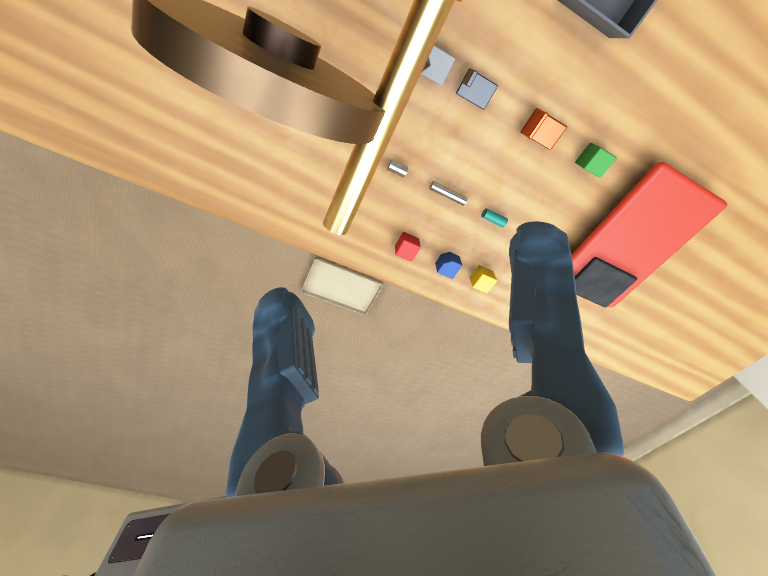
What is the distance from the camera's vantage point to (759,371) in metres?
1.76

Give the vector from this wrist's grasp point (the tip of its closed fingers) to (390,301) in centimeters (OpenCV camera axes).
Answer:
(2.8, 7.4, 170.6)

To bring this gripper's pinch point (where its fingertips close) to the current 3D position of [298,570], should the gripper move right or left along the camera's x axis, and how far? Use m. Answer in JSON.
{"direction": "left", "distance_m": 0.017}

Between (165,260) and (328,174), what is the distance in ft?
4.60

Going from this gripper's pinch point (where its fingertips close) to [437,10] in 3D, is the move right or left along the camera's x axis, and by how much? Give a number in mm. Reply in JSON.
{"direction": "right", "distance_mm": 39}

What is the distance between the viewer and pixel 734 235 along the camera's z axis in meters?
0.73

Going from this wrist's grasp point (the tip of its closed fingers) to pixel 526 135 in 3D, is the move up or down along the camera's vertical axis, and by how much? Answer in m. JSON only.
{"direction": "up", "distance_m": 0.253}

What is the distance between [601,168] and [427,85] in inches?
13.22

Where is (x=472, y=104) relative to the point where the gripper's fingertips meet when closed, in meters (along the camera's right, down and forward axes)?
(0.143, -0.307, 0.460)

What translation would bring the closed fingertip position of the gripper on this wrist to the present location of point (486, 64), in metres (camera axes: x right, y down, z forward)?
(0.156, -0.353, 0.427)

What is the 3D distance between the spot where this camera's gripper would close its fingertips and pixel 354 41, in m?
0.56

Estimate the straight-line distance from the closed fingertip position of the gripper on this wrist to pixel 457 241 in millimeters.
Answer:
638

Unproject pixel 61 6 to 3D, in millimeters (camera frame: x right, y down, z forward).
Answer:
(-471, -411, 506)

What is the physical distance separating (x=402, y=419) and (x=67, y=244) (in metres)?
2.14

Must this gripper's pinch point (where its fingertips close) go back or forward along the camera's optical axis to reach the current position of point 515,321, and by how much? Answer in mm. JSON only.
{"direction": "back", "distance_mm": 41}

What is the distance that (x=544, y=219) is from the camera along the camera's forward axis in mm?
707

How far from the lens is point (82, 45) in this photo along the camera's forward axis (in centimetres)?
53.3

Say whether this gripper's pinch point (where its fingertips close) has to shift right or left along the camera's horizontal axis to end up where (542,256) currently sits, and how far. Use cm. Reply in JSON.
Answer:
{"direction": "right", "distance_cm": 3.7}

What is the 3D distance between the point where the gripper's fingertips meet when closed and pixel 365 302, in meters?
1.71

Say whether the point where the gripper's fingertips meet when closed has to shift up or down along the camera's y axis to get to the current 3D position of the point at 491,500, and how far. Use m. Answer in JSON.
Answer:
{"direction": "down", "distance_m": 0.028}
